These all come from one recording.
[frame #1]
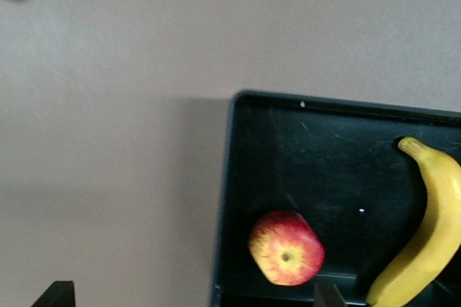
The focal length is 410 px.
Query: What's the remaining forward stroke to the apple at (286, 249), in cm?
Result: ~21.7 centimetres.
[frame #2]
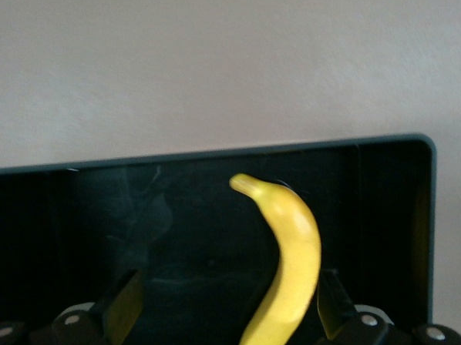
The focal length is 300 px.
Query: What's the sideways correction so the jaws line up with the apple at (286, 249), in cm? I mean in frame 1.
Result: Right by 7.3 centimetres.
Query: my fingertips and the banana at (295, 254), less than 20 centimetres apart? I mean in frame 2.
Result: Yes.
